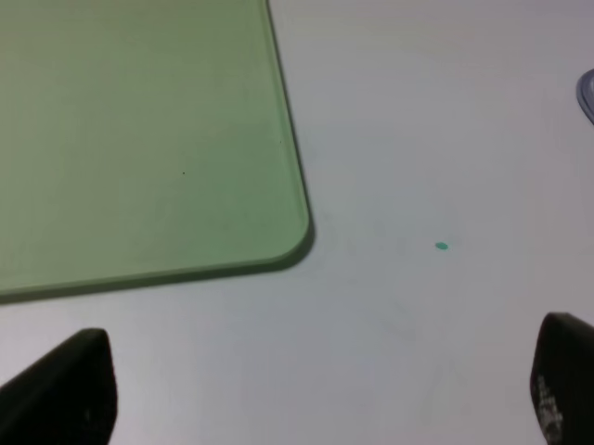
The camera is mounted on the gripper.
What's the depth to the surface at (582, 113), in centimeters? approximately 47 centimeters
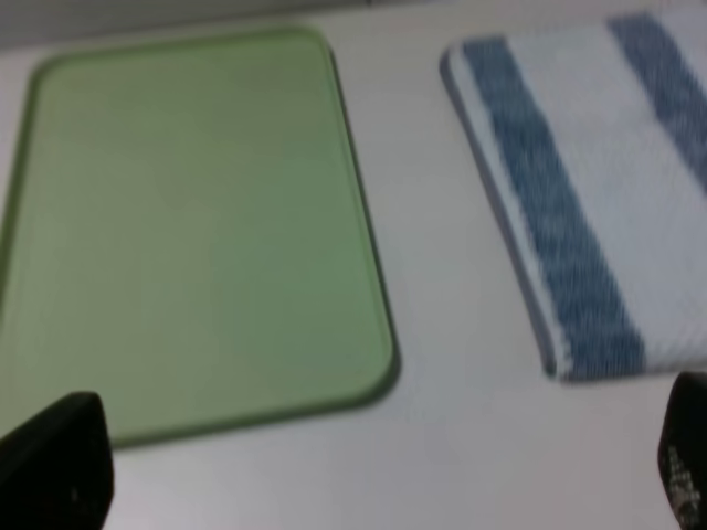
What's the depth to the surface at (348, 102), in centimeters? approximately 57 centimeters
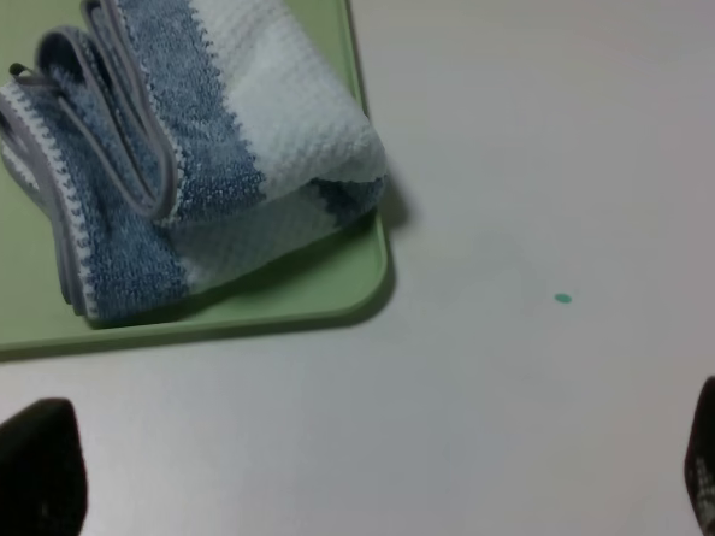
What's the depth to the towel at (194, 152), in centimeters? approximately 34 centimeters
